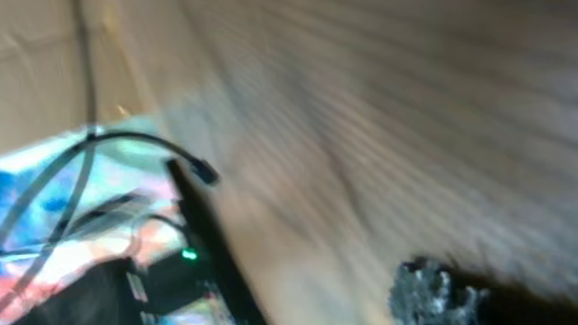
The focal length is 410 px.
**Compute the depth of point (45, 213) in camera coordinates.
[1] 0.945 metres
[2] 2.057 metres**
1

**How far away from the viewer does point (98, 100) sit?
[1] 0.882 metres
[2] 0.560 metres
[3] 1.388 metres
[4] 2.185 metres**
1

**Tell me the distance from the viewpoint to point (223, 273).
[1] 0.405 metres
[2] 0.650 metres**
1

